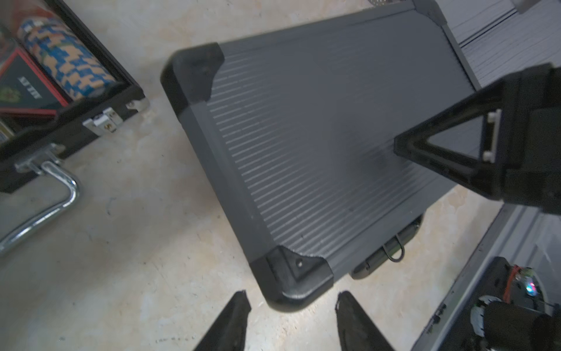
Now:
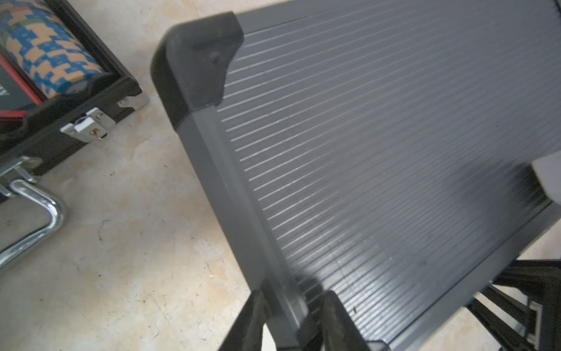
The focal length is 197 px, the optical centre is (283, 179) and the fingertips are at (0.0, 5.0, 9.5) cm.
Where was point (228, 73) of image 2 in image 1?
[214, 81]
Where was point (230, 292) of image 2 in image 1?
[216, 256]
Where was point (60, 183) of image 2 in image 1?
[76, 168]
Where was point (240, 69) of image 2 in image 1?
[222, 78]
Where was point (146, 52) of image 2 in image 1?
[147, 67]
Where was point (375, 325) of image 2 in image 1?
[317, 247]
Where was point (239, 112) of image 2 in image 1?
[221, 106]
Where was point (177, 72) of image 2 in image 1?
[180, 80]
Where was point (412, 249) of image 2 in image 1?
[343, 200]
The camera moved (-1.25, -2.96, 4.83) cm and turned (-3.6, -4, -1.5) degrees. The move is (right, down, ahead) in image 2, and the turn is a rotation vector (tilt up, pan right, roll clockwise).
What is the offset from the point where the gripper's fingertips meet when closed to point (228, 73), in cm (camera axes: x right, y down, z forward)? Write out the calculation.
Match in image 1: (214, 81)
Lens distortion: small
Corrected for the turn = (214, 81) rotated by (3.6, 4, 1.5) degrees = (230, 66)
Parallax in y = 66 − 73 = -7 px, too small to triangulate
Estimated depth ≈ 9.3 cm
Right of the camera ≈ -2.6 cm
Down from the camera ≈ -4.7 cm
Offset = (right, down, depth) − fingertips = (-2.6, -4.7, 9.3) − (0.0, 5.0, 9.5) = (-2.6, -9.7, -0.2) cm
Is that point where the fingertips would close? no
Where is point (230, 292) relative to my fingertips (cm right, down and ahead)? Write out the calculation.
Match in image 1: (216, 256)
Lens distortion: small
Corrected for the turn = (216, 256) rotated by (3.6, 4, 1.5) degrees = (231, 239)
Parallax in y = 239 − 292 = -53 px
Pixels from centre = 239 − 179 = 60 px
Depth = (focal length × move down − pixels from centre × move ahead) ÷ parallax = (197 × (-2.96) − 60 × 4.83) ÷ (-53) = (-583.12 − 289.8) ÷ (-53) = -872.92 ÷ (-53) = 16.5 cm
Right of the camera ≈ -4.5 cm
Down from the camera ≈ 8.9 cm
Offset = (right, down, depth) − fingertips = (-4.5, 8.9, 16.5) − (0.0, 5.0, 9.5) = (-4.5, 3.9, 7.0) cm
Is that point where the fingertips would close? no
